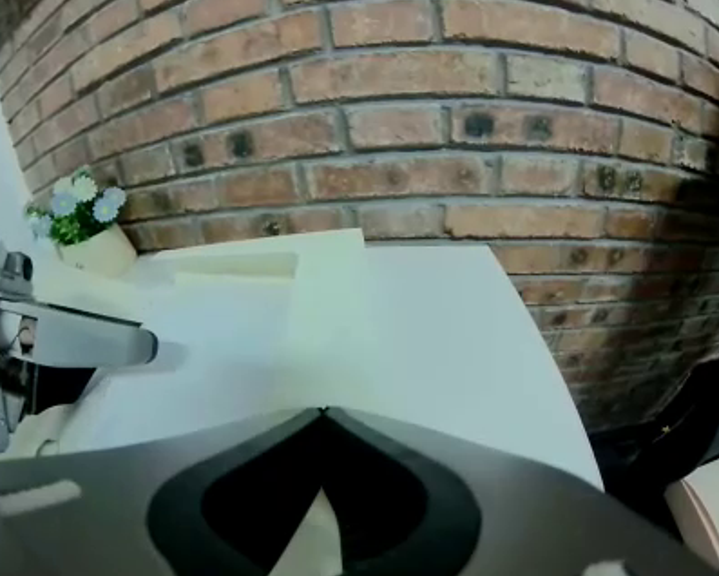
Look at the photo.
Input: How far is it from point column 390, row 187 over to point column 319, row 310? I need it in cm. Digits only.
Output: 22
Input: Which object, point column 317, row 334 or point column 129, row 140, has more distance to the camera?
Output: point column 129, row 140
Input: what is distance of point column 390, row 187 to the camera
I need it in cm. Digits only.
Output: 33
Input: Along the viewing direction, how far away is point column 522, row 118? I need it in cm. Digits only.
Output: 26
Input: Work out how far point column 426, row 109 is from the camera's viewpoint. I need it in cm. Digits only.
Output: 27
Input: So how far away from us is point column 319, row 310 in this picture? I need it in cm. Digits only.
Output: 17
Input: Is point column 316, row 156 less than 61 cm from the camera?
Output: Yes
